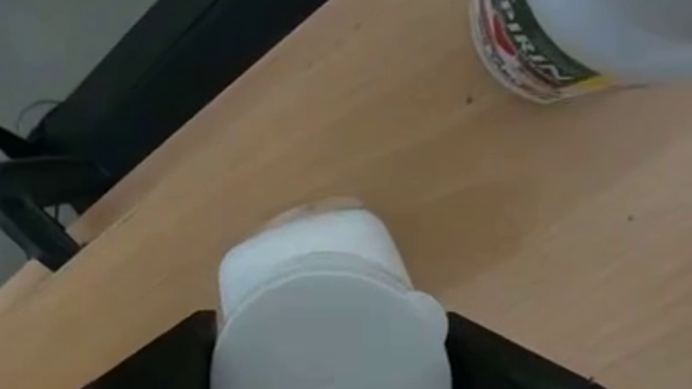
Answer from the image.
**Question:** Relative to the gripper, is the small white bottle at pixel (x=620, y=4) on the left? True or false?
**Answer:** false

